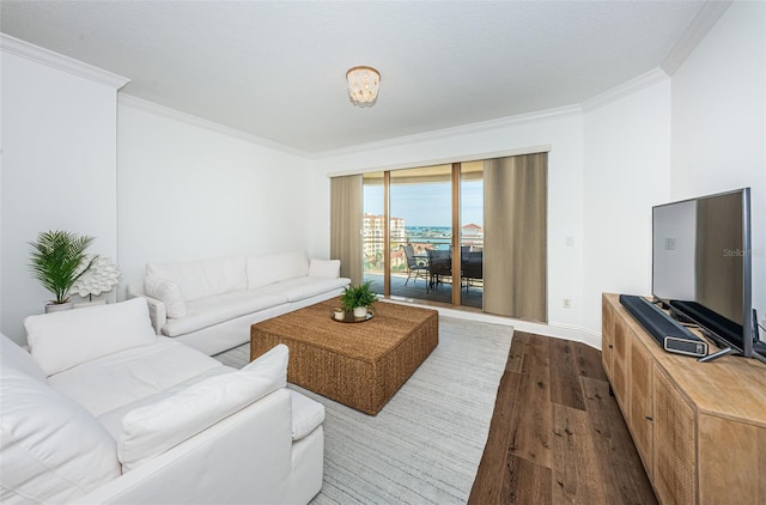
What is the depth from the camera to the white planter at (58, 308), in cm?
225.6
